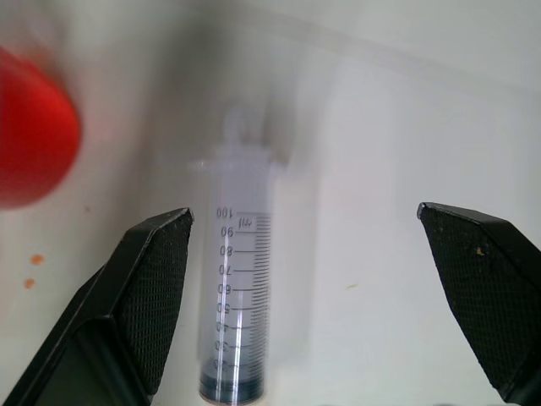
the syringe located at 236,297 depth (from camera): 0.184 m.
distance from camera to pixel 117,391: 0.061 m.
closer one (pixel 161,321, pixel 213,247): Pixel 161,321.
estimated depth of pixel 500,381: 0.069 m.
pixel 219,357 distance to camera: 0.178 m.
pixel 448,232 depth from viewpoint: 0.088 m.
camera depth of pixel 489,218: 0.079 m.
